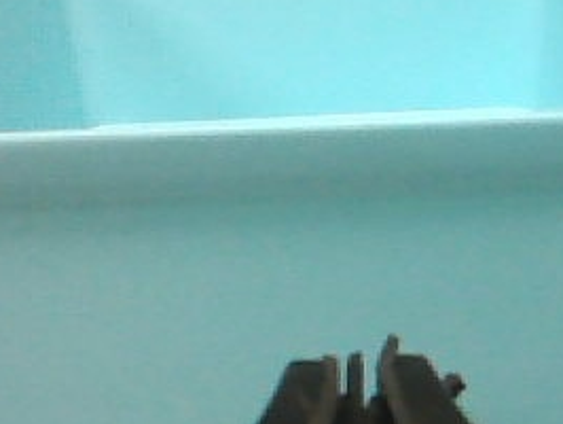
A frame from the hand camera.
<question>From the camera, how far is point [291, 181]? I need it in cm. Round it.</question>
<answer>19cm</answer>
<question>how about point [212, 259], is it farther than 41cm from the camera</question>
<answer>nope</answer>
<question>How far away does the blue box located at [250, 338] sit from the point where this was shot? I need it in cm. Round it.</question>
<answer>20cm</answer>
